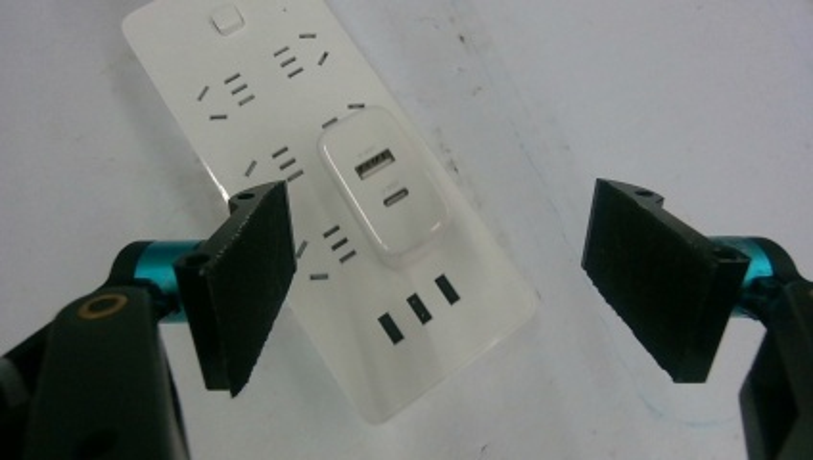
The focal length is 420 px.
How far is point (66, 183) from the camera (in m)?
0.204
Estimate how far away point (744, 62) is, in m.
0.237
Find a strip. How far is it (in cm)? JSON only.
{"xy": [278, 106], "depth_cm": 18.5}
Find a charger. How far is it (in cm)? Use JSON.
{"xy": [384, 188], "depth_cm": 17.9}
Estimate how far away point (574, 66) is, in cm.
23.1
